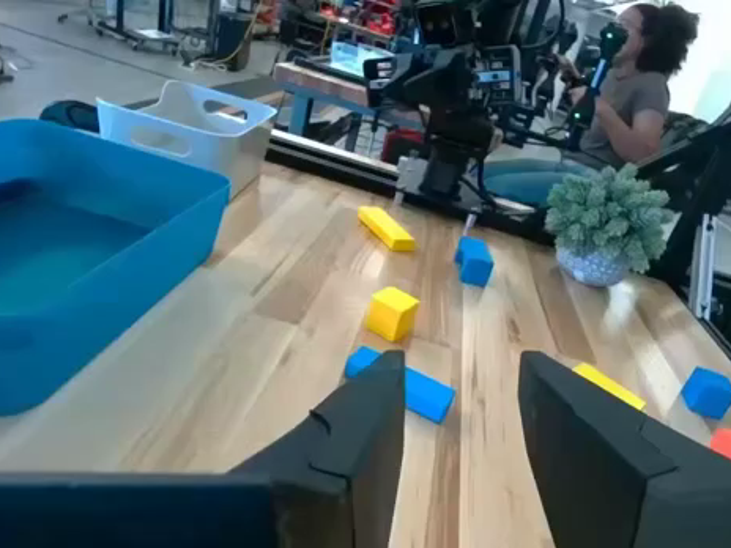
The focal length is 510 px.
> Assuming the gripper does not move, does the yellow cube located at (394, 306) need to slide leftward to line up with it? Format: JSON
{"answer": false}
> is the blue bar block located at (429, 394) close enough for the fingertips if they can only reach 4 in? Format: JSON
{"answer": false}
> In the image, does the blue bar block located at (429, 394) appear up or down from the yellow cube located at (394, 306)? Format: JSON
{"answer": "down"}
